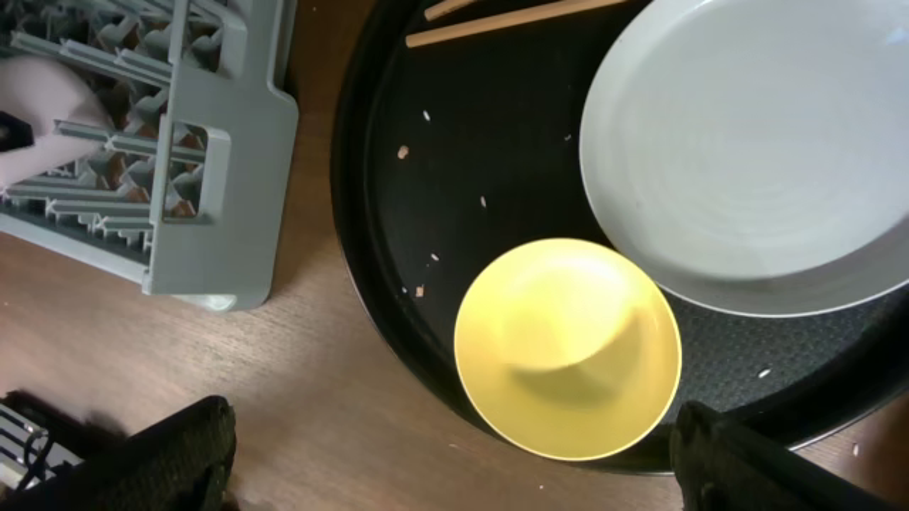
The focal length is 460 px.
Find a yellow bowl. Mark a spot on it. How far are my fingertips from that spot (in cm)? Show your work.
Where the fingertips would meet: at (449, 423), depth: about 9.5 cm
Yellow bowl: at (570, 348), depth: about 28.8 cm
Forward = object depth - fingertip depth = 28.8 - 9.5 = 19.3 cm
Right of the fingertips: about 7.5 cm
Down from the fingertips: about 2.4 cm
Straight-line distance = sqrt(forward^2 + right^2 + down^2) = sqrt(19.3^2 + 7.5^2 + 2.4^2) = 20.8 cm
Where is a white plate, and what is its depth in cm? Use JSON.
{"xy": [769, 142], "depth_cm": 24.8}
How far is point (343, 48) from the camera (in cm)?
33.9
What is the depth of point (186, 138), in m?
0.296
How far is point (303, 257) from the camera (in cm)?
36.1
